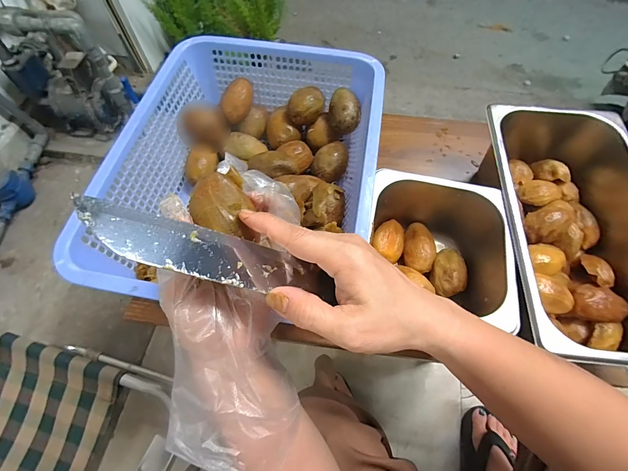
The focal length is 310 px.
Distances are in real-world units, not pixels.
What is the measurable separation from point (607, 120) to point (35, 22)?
1203 millimetres

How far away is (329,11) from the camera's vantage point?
85.38 inches

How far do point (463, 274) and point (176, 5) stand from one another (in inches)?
57.29

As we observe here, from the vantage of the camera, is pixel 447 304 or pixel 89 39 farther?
pixel 89 39

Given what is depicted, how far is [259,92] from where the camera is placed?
0.504 metres

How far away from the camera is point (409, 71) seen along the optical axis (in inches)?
67.68

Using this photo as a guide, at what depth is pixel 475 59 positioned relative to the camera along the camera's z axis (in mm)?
1803

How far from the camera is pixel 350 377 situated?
2.620 feet

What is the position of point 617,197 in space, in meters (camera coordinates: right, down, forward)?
(0.407, -0.051, 0.421)

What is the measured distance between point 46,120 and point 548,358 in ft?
4.677

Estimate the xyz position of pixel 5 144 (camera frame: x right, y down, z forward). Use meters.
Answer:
(-0.981, -0.290, 0.993)

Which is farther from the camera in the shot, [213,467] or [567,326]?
[567,326]

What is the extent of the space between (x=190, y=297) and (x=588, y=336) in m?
0.431

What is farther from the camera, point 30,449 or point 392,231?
point 30,449

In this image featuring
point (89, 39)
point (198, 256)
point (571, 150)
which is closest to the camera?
point (198, 256)

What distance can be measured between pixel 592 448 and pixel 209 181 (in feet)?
1.012

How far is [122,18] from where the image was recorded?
112.1 centimetres

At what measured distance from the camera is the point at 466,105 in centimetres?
127.8

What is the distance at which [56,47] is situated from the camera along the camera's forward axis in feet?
3.300

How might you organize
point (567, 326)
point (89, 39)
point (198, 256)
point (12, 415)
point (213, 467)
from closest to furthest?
point (198, 256)
point (213, 467)
point (567, 326)
point (12, 415)
point (89, 39)

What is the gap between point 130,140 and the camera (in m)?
0.370

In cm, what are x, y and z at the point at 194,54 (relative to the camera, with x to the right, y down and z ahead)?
(-17.4, -26.4, 45.7)

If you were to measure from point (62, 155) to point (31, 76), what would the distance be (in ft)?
0.880
